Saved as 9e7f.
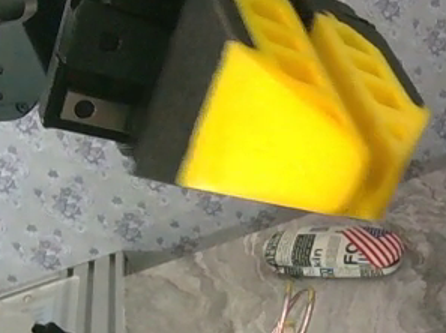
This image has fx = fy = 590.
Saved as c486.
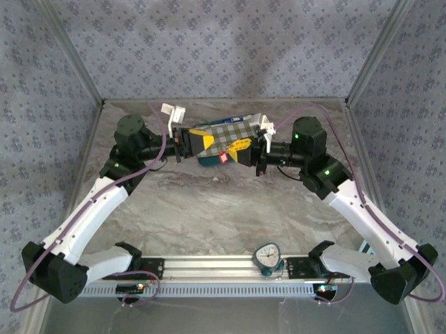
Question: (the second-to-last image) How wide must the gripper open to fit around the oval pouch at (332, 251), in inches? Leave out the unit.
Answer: 2.3

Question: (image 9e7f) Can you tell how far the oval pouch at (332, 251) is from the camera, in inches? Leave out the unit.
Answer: 25.7

